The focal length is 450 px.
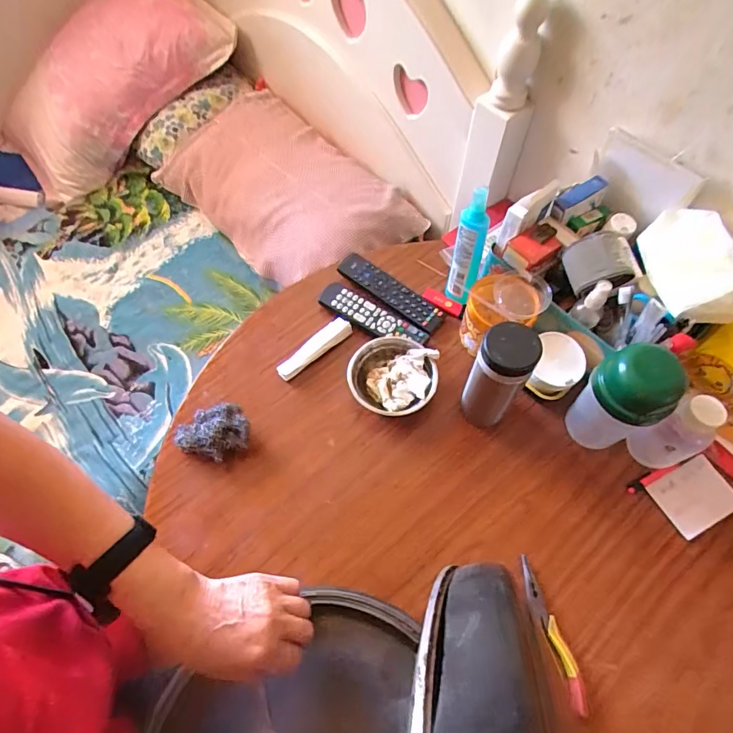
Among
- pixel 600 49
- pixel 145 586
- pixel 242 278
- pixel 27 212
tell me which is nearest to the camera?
pixel 145 586

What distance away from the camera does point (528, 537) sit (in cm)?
57.1

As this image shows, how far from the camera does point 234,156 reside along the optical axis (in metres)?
1.00

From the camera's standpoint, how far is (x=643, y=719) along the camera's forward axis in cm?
48.0

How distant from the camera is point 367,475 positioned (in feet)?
1.97

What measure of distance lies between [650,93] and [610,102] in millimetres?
53

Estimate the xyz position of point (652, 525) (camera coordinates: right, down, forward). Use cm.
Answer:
(36.2, 20.1, 57.1)

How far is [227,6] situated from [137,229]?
1.785ft

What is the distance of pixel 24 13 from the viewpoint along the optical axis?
101.2 cm

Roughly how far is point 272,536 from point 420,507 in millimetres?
192

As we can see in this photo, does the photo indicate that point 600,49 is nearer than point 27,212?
Yes

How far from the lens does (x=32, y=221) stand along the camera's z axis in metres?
1.15

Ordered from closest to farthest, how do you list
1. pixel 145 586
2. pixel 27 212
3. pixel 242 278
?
pixel 145 586 < pixel 242 278 < pixel 27 212

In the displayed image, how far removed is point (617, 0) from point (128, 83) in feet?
3.34

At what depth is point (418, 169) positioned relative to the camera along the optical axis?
3.198 ft

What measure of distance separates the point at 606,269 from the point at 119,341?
97.8 cm

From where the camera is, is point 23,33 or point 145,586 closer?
point 145,586

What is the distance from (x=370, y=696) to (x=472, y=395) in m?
0.36

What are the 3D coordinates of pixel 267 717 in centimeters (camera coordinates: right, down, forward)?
(-10.0, 35.5, 45.6)

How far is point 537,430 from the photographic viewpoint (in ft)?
2.07

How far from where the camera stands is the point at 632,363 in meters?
0.49

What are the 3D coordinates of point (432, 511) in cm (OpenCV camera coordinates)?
(8.6, 18.9, 58.7)

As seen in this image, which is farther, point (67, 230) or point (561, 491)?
point (67, 230)
